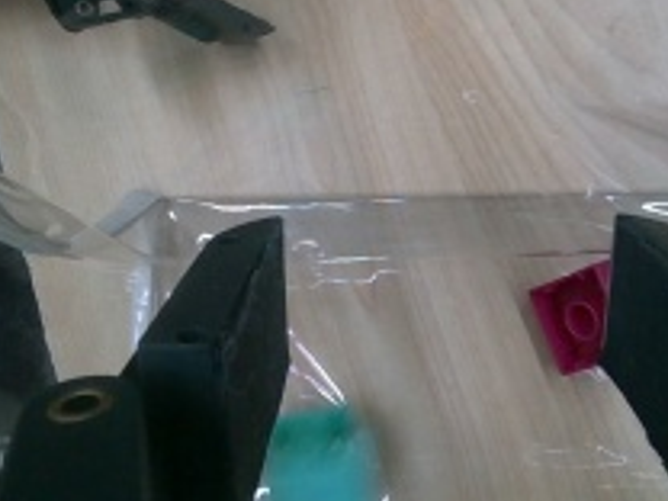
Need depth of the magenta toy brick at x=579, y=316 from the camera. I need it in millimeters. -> 231 mm, roughly.
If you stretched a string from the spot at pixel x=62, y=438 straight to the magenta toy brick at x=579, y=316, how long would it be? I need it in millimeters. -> approx 197 mm
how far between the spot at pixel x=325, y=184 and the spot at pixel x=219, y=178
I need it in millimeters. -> roughly 42 mm
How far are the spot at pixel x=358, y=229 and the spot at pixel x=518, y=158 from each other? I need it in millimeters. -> Around 66 mm, point to point.
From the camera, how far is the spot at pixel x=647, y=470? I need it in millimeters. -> Somewhere near 234 mm.
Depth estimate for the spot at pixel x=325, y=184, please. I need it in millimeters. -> Roughly 268 mm from the viewpoint.
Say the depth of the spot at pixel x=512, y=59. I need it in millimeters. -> 260 mm or so.
